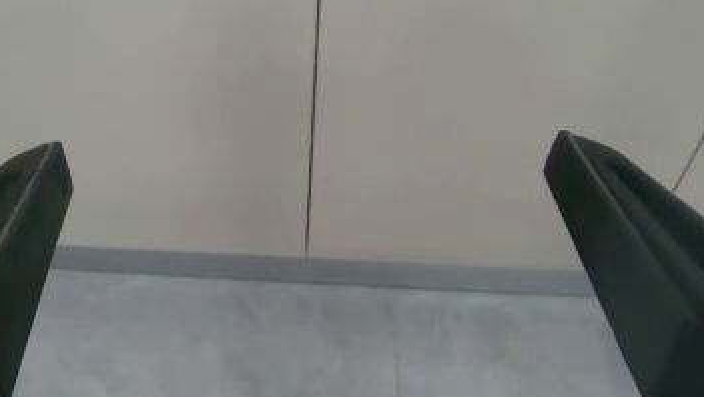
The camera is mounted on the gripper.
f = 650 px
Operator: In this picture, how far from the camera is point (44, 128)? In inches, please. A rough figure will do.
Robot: Looks like 26 in.
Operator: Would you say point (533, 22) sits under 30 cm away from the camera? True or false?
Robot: False
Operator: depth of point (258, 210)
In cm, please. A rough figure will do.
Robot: The depth is 75 cm.
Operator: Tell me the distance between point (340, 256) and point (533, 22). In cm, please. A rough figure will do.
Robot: Estimated: 36 cm.
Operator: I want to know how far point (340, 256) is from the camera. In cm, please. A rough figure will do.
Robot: Roughly 81 cm from the viewpoint.
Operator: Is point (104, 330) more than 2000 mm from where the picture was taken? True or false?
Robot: False
